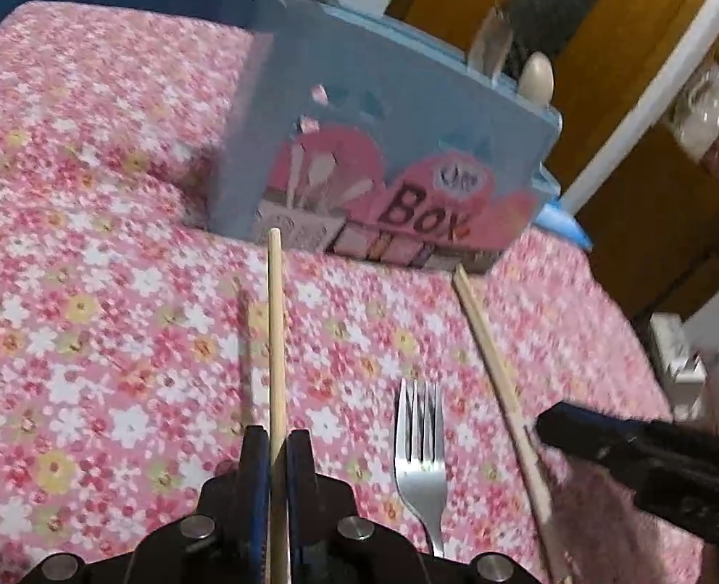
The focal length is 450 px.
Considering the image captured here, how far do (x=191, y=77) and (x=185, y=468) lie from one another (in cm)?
28.1

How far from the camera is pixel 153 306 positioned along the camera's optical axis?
154mm

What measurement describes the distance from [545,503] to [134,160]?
0.270 meters

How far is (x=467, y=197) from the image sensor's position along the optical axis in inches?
8.56

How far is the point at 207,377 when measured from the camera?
0.478ft

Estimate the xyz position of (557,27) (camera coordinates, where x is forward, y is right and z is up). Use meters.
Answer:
(1.150, 0.667, 0.844)

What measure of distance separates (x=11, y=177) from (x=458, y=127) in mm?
216

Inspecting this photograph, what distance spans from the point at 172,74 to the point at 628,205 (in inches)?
52.68

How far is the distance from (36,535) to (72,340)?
2.67 inches

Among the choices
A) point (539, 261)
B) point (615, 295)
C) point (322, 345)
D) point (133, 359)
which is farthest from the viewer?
point (615, 295)

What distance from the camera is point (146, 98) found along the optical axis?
0.245m

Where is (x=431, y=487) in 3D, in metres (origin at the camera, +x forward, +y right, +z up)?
(0.162, 0.030, -0.075)

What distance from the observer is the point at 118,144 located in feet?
0.658

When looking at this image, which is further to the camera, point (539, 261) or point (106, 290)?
point (539, 261)

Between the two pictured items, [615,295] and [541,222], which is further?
[615,295]

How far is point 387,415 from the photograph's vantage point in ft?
0.571

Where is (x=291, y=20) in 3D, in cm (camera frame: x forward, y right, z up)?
(14.0, -2.0, 10.0)

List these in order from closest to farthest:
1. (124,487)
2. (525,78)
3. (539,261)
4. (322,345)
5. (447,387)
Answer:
(124,487), (322,345), (447,387), (525,78), (539,261)

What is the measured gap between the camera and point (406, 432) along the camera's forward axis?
0.173m

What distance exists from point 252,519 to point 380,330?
132 millimetres

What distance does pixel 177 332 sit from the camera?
0.152m

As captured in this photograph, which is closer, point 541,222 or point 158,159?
point 158,159

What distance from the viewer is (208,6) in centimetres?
76.6
